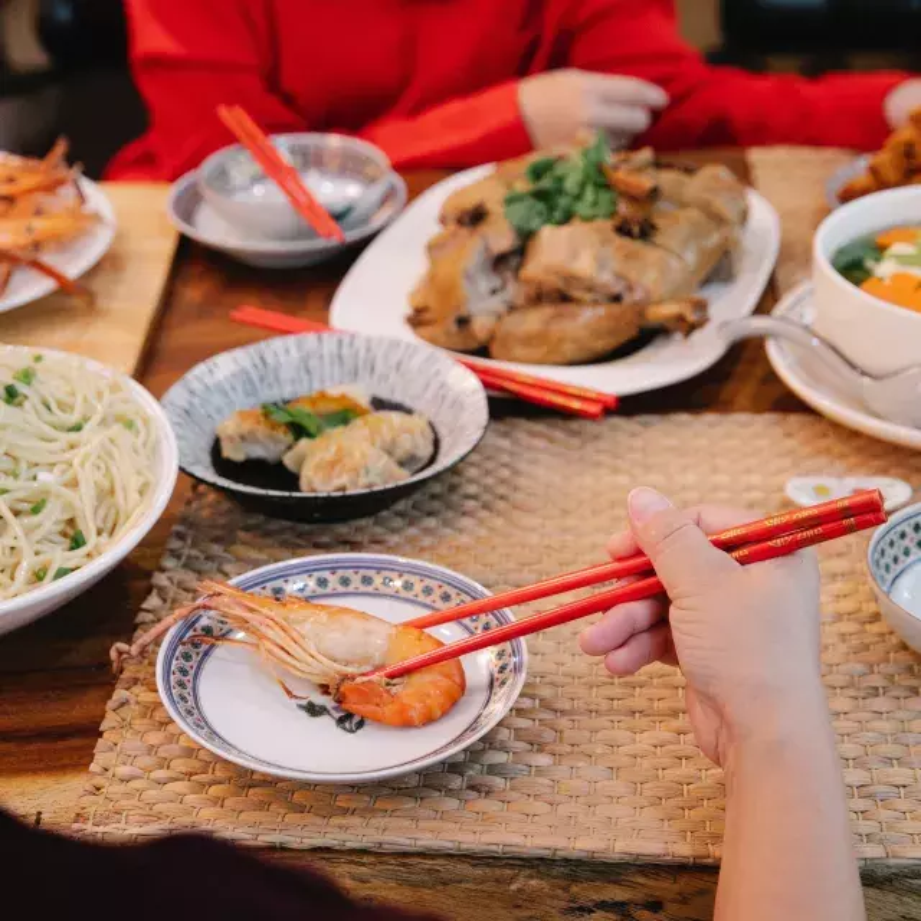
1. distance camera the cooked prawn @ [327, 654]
Approximately 79.3 centimeters.
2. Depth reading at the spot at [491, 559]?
Looks like 90.7 centimeters.
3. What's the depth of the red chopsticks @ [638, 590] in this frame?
76.9 centimeters from the camera.
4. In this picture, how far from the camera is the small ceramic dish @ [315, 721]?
About 78.7 centimeters from the camera.
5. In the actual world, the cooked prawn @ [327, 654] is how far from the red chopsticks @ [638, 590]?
Best guess: 14.1 centimeters.
